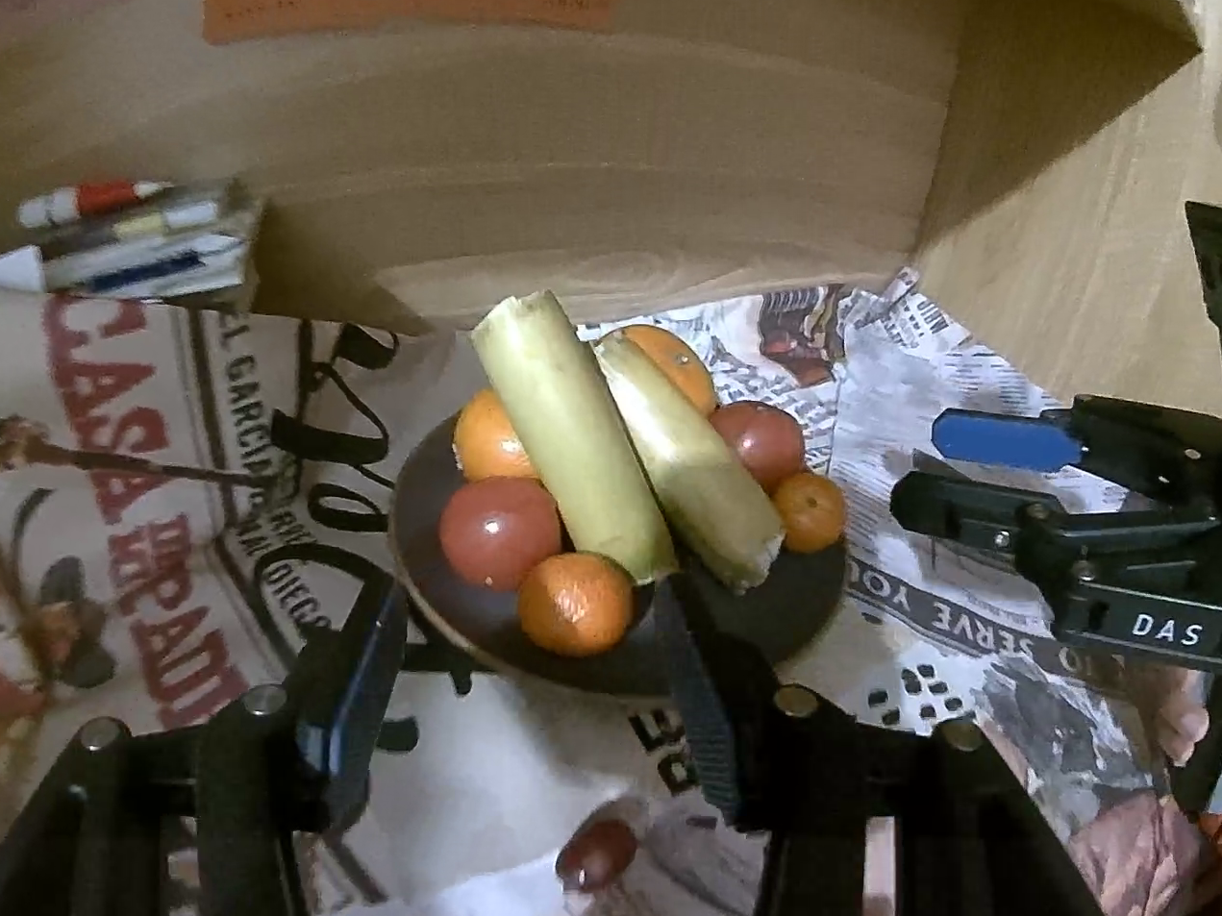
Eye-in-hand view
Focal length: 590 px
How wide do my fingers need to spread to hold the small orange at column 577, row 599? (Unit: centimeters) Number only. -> 3.7
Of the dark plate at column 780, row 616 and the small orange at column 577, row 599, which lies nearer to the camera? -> small orange
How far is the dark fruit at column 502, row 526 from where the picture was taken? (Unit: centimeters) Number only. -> 19.8
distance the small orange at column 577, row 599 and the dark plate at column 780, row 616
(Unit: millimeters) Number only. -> 87
